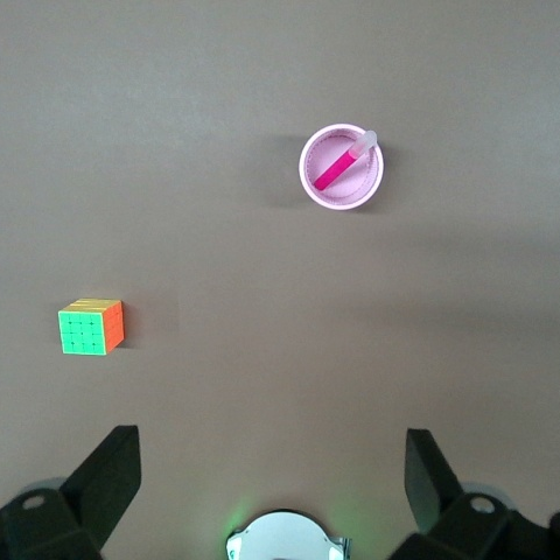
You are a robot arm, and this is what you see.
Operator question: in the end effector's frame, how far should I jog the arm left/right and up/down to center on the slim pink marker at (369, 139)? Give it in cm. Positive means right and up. 8.1, 18.5
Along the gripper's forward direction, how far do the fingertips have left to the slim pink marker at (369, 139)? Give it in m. 0.321
